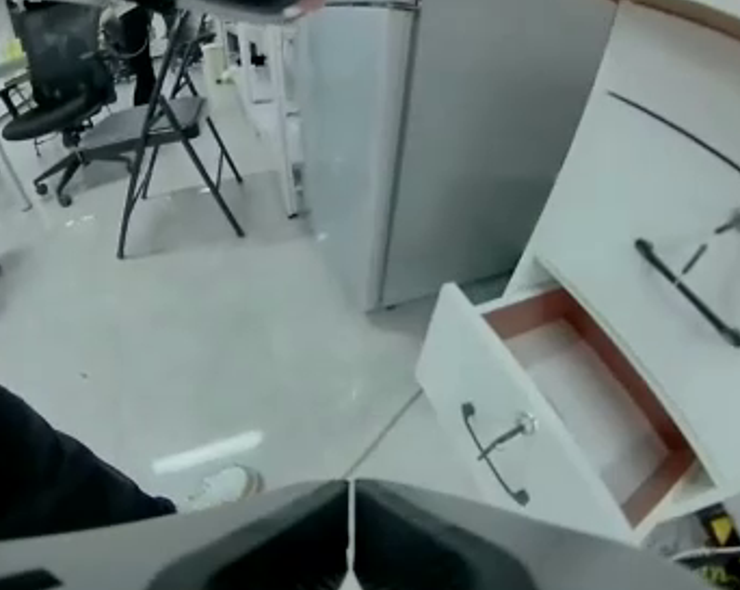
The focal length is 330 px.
[request] The point at (360,83) or the point at (401,191), farther from camera?
[reply] The point at (401,191)
[request] Distance of the point at (126,102) from the lens in inches?
[reply] 92.8 inches
[request] I'd like the distance from the camera to the point at (70,240). (Unit: inches)
[reply] 41.5 inches
[request] Which one is farther, camera-wise: the point at (576,320) or the point at (262,437)?
[reply] The point at (262,437)
[request] What distance separates the point at (366,145) from the camera in inches?
[reply] 22.3 inches
[request] dist the point at (366,145) to the point at (360,83) in inches?
[reply] 4.3 inches
